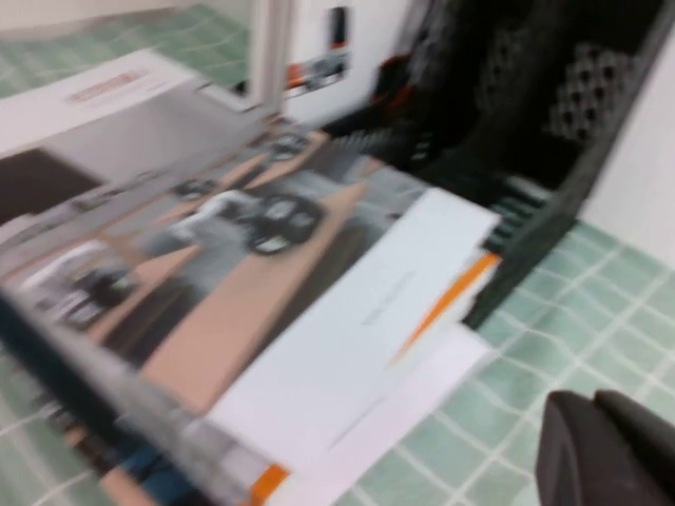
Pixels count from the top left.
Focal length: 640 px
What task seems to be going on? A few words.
Possibly handling or sorting papers
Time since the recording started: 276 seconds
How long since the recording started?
276 seconds
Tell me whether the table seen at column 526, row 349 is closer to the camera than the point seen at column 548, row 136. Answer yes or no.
yes
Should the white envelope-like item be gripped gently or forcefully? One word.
Gently
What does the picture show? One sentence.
A blurry view of a printed box or magazine-like item with white paper-like pieces on it, lying on a green and white checked surface near a dark object with a mesh pattern.
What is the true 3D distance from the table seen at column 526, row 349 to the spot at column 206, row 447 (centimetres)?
about 29.0 centimetres
